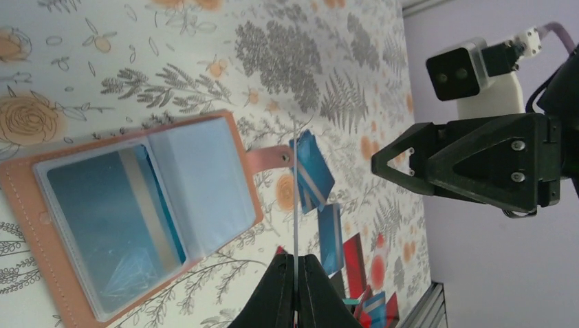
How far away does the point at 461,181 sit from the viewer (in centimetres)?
18.7

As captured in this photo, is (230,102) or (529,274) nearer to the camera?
(230,102)

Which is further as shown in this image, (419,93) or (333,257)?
(419,93)

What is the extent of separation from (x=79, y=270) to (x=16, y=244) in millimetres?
31

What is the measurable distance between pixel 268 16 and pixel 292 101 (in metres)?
0.094

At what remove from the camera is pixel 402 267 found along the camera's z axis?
0.563 meters

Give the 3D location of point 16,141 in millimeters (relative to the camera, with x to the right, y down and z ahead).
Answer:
(-140, -11, 152)

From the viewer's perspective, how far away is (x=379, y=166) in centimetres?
23.6

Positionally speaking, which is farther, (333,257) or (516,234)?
(516,234)

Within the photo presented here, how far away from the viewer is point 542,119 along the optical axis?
0.191m

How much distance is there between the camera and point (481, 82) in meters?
0.227

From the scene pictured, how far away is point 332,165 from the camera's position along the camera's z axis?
0.397 metres

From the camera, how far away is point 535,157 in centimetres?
19.0

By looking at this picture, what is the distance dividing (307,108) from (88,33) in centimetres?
23.2

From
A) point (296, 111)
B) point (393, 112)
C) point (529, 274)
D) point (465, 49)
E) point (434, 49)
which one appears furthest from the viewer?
point (434, 49)

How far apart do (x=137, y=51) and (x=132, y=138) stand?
0.063m

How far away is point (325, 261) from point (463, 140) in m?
0.228

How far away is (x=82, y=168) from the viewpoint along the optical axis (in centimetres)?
16.4

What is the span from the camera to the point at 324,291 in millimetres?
66

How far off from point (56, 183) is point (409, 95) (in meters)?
0.703

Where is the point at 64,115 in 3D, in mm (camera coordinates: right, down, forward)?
(-129, -28, 169)

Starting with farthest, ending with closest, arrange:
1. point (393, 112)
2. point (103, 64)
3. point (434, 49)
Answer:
point (434, 49), point (393, 112), point (103, 64)

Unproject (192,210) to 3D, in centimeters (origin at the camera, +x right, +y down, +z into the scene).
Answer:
(-7.0, 3.3, 21.4)
